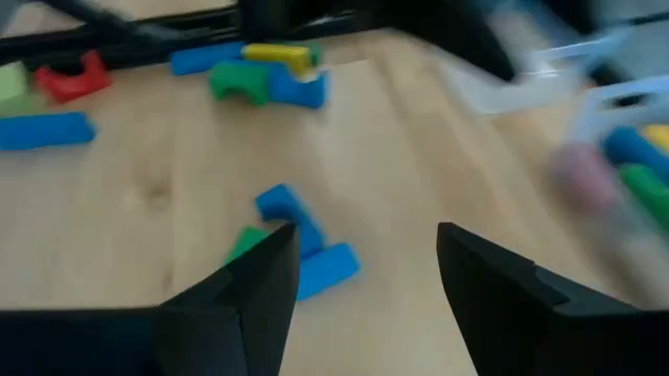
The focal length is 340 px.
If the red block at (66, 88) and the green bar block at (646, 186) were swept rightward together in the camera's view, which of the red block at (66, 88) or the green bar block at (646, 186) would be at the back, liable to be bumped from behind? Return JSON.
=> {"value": "the red block"}
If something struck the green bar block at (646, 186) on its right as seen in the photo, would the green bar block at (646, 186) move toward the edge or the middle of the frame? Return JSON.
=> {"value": "the middle"}
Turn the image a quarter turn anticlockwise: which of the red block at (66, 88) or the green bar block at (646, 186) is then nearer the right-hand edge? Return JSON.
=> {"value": "the green bar block"}
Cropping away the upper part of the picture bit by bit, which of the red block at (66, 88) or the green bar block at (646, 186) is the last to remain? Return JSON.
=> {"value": "the green bar block"}
